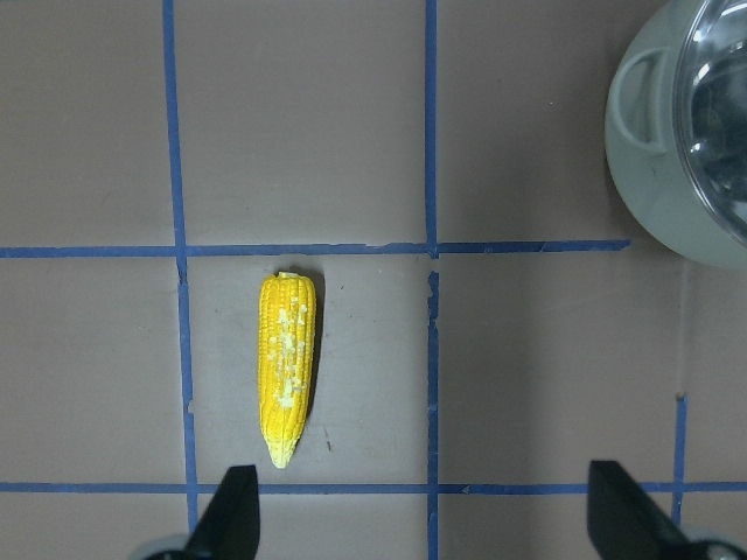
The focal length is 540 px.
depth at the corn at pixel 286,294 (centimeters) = 48.0
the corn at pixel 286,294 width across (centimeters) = 4.8
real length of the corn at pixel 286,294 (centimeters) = 18.6
